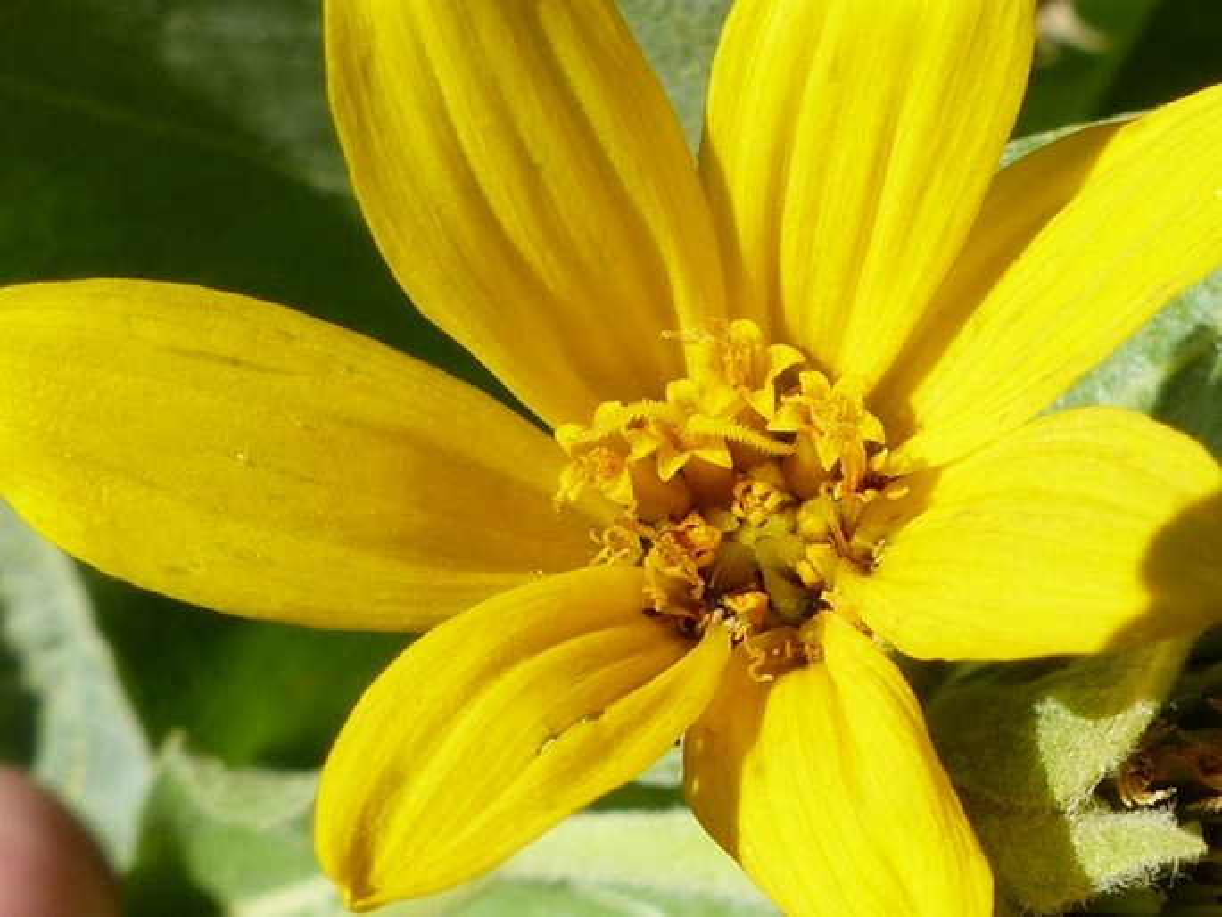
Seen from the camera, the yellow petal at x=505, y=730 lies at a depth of 13.4 centimetres.
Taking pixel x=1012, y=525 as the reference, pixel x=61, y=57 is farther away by 5.3 centimetres.
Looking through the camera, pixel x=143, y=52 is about 18.9 centimetres away.
